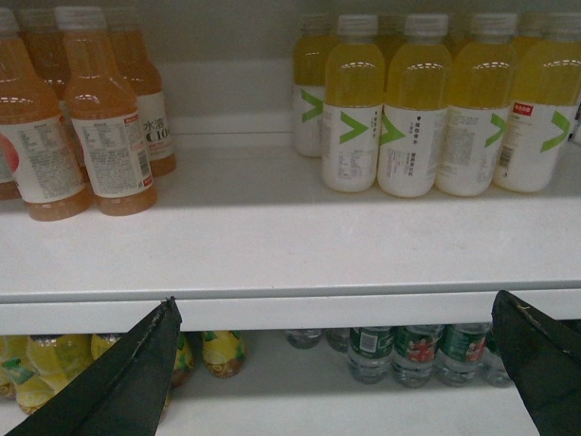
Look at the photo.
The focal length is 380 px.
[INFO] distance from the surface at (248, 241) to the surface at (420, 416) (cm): 36
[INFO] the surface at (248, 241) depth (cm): 37
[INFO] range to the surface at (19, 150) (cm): 37
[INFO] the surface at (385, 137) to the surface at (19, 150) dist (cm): 36
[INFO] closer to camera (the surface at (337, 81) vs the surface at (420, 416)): surface at (337, 81)
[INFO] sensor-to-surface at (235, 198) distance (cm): 45
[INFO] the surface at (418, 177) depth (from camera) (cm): 41
